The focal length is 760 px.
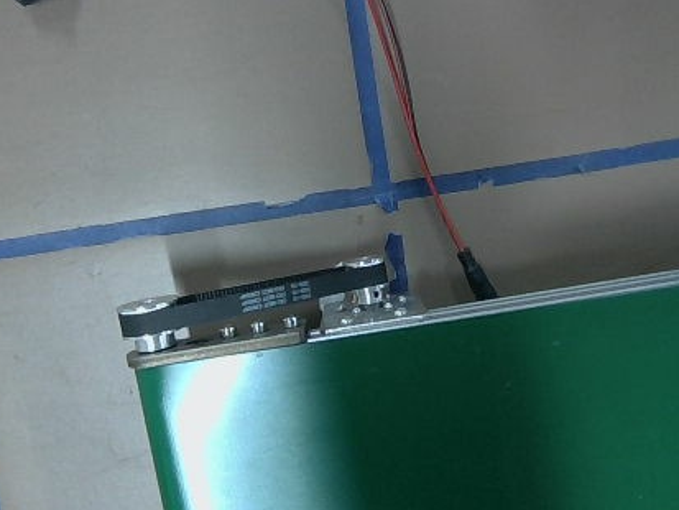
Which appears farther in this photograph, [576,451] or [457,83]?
[457,83]

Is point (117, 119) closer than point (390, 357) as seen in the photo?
No

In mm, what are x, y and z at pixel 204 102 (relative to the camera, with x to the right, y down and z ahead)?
(-69, -78, 390)

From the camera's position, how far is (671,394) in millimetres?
334

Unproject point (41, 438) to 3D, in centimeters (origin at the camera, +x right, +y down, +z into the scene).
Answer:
(-16.1, 9.9, 41.3)

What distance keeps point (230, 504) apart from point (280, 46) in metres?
0.222

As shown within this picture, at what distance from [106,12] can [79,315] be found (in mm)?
156

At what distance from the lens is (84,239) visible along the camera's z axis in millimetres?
399

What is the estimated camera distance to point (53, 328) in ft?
1.331

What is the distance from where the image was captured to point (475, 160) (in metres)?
0.394

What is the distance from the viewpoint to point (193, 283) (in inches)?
15.85

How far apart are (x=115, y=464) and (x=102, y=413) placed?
3.0cm

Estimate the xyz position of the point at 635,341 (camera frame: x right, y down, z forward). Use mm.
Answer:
(129, 38, 331)

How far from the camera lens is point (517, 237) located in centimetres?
39.9

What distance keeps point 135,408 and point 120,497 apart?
0.169 feet

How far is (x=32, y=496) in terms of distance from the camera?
0.418 meters

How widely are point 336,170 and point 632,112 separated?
0.155 meters

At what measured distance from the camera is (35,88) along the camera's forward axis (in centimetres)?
38.9

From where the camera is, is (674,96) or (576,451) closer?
(576,451)

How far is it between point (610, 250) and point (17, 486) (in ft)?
1.130

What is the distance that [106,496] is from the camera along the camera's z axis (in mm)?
418
